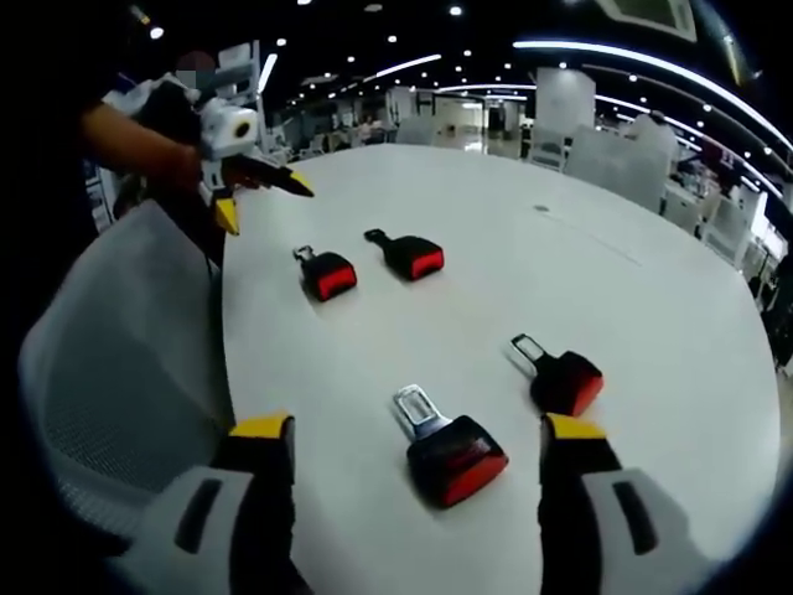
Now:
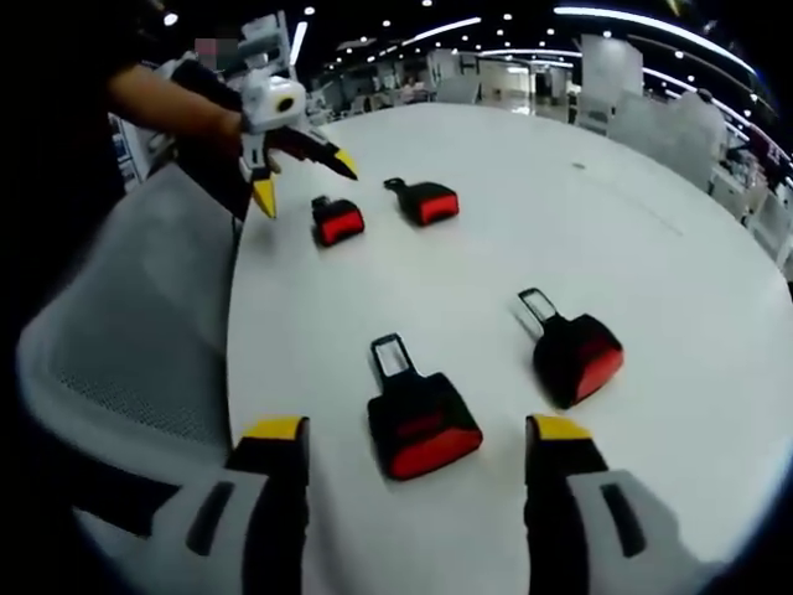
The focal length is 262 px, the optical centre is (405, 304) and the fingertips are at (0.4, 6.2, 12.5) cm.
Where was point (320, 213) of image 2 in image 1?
[310, 268]
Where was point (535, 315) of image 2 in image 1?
[527, 357]
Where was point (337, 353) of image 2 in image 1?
[359, 408]
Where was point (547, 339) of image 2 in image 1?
[540, 375]
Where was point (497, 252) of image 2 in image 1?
[483, 302]
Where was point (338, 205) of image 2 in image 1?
[328, 259]
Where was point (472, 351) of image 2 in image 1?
[480, 393]
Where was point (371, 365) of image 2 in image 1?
[396, 416]
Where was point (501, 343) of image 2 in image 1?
[501, 384]
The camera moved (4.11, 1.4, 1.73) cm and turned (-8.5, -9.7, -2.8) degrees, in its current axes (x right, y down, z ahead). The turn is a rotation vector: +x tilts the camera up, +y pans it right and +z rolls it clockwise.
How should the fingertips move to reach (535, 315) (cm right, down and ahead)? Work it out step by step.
In image 1: (527, 357)
Lens distortion: small
Corrected for the turn = (527, 357) rotated by (8.5, 9.7, 2.8) degrees = (581, 328)
Parallax in x = 581 - 535 = 46 px
Pixels from centre = 581 - 405 = 176 px
Depth = (focal length · move right - pixels from centre · move ahead) / parallax = (262 · 4.11 - 176 · 1.73) / 46 = (1076.82 - 304.48) / 46 = 772.34 / 46 = 16.8 cm
Right of the camera ≈ 9.1 cm
Down from the camera ≈ 0.8 cm
Offset = (right, down, depth) - fingertips = (9.1, 0.8, 16.8) - (0.4, 6.2, 12.5) = (8.7, -5.4, 4.3) cm
Between the fingers? no
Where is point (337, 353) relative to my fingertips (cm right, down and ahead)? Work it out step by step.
In image 1: (359, 408)
Lens distortion: small
Corrected for the turn = (359, 408) rotated by (8.5, 9.7, 2.8) degrees = (401, 363)
Parallax in x = 401 - 337 = 64 px
Pixels from centre = 401 - 405 = -4 px
Depth = (focal length · move right - pixels from centre · move ahead) / parallax = (262 · 4.11 - (-4) · 1.73) / 64 = (1076.82 - (-6.92)) / 64 = 1083.74 / 64 = 16.9 cm
Right of the camera = (x - centre x) · depth / focal length = (337 - 405) · 16.9 / 262 = -4.4 cm
Down from the camera = (y - centre y) · depth / focal length = (353 - 304) · 16.9 / 262 = 3.2 cm
Offset = (right, down, depth) - fingertips = (-4.4, 3.2, 16.9) - (0.4, 6.2, 12.5) = (-4.8, -3.0, 4.4) cm
Between the fingers? no
